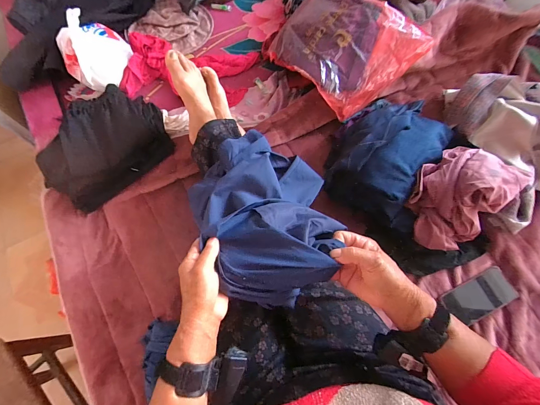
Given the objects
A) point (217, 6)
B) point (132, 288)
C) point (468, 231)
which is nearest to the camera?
point (468, 231)

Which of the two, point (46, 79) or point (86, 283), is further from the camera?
point (46, 79)

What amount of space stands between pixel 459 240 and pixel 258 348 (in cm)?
49.7

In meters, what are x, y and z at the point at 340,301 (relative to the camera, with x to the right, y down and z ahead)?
(0.125, 0.175, 0.489)

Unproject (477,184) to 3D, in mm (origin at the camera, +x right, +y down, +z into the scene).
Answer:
(393, -33, 527)

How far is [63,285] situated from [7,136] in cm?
141.0

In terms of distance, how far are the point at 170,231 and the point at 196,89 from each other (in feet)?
1.14

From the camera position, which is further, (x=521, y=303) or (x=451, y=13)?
(x=451, y=13)

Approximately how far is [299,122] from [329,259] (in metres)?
0.48

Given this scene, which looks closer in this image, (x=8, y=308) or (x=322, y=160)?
(x=322, y=160)

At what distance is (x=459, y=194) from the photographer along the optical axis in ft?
1.85

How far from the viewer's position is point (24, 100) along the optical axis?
0.85 metres

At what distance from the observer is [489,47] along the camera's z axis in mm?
810

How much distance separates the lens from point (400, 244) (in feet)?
2.02

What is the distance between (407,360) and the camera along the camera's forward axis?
0.36 metres

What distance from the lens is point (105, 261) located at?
0.66 m

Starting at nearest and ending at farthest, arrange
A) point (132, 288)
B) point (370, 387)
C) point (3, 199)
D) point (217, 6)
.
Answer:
point (370, 387)
point (132, 288)
point (217, 6)
point (3, 199)

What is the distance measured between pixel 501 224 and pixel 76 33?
122.1cm

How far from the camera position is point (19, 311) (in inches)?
48.13

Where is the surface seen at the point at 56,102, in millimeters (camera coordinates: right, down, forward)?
(-667, -312, 869)

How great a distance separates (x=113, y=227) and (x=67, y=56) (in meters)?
0.54

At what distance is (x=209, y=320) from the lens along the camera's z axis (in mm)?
359

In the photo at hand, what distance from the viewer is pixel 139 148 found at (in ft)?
2.33
